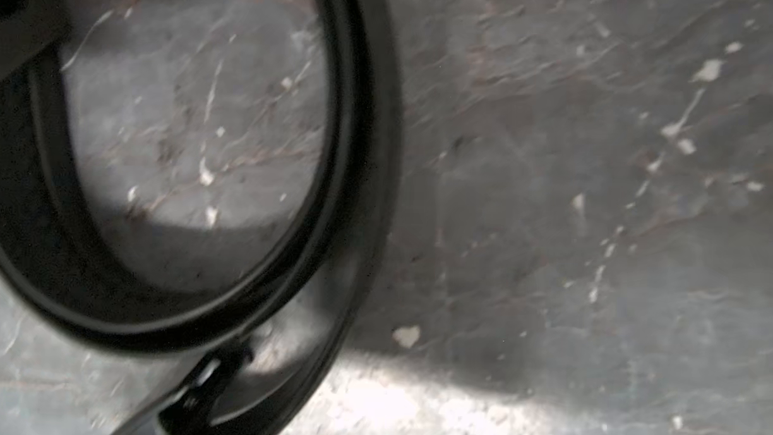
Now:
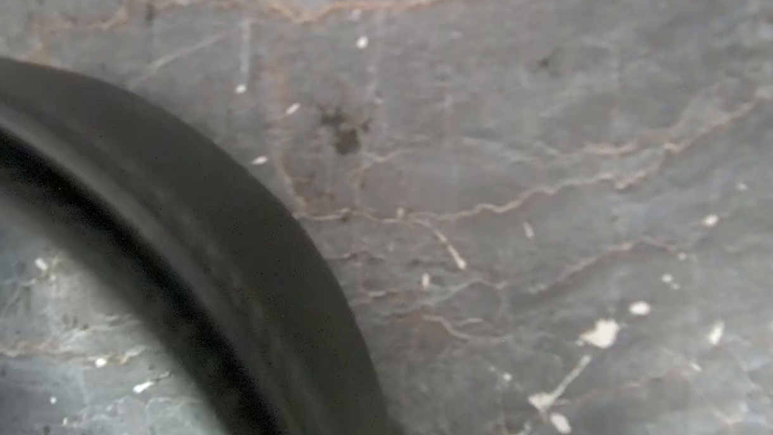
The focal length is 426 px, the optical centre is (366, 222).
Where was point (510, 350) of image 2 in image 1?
[645, 93]
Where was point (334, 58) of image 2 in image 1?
out of view
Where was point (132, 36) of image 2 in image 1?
out of view
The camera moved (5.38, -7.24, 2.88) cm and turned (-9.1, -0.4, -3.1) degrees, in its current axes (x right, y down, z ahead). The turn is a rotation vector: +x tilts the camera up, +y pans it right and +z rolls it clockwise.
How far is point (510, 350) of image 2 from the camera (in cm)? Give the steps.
Match in image 1: (645, 93)
Lens distortion: small, but non-square pixels can throw off triangulation
Depth ~ 8.5 cm
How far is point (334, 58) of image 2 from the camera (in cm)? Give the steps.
Match in image 1: out of view, so can't triangulate
Depth ~ 7.8 cm
